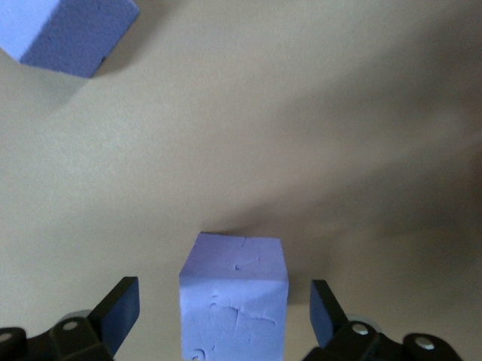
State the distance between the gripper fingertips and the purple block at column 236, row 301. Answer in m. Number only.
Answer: 0.008
